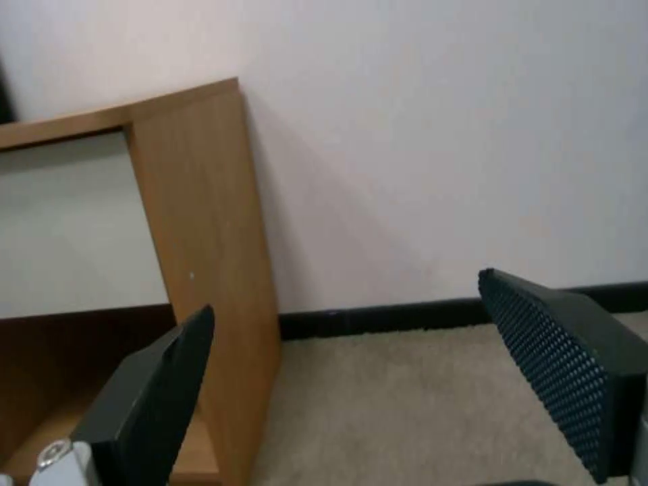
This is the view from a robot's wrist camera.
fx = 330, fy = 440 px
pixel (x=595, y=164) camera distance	59 centimeters
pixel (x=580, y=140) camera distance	58 centimeters
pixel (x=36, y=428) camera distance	58 centimeters
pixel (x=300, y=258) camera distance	73 centimeters
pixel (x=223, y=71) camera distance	61 centimeters
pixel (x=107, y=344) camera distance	71 centimeters
